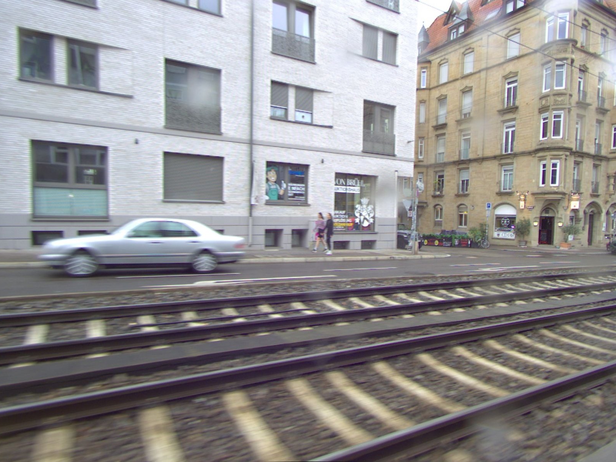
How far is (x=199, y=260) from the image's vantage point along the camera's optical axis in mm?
10063

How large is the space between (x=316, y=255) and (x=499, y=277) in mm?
6811

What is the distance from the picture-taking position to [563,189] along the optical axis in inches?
1122

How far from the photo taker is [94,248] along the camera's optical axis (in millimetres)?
8933

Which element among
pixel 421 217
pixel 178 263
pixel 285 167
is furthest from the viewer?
pixel 421 217

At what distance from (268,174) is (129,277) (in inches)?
351

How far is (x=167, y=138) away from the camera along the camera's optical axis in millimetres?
14512

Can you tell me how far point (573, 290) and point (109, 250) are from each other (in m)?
11.3

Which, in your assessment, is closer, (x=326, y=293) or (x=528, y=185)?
(x=326, y=293)

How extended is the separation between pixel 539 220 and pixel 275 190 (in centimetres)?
2509

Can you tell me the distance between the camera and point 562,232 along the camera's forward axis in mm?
28930

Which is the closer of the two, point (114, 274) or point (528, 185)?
point (114, 274)

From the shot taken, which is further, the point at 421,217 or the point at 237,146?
the point at 421,217

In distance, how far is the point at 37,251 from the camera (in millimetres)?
11874

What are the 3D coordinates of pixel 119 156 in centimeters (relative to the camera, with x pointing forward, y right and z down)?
(1373, -679, -259)

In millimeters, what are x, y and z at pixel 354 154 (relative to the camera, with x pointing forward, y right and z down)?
(18880, 2302, -3639)

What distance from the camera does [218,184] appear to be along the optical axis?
619 inches

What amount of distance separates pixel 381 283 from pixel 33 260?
9.44 m

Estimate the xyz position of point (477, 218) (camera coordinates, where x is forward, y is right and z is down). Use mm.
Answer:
(33936, 15258, -1068)

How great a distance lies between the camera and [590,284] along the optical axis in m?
9.86

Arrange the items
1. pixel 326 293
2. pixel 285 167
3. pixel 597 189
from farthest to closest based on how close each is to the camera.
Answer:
pixel 597 189
pixel 285 167
pixel 326 293

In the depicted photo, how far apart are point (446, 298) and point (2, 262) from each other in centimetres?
1115

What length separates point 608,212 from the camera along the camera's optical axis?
28974mm
